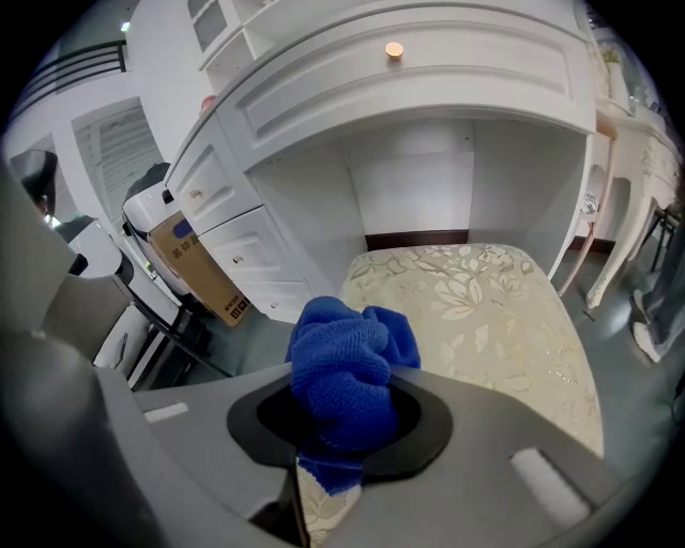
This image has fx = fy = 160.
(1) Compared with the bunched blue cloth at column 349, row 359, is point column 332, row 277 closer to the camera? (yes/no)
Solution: No.
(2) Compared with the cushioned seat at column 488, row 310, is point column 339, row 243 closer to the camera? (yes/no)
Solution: No.
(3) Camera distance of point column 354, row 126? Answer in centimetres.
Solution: Around 18.3 cm.
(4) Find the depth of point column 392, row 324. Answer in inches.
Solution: Around 3.6 in.
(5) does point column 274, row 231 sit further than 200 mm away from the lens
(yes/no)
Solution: Yes.
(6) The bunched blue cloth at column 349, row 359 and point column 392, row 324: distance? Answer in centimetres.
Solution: Around 4.5 cm.
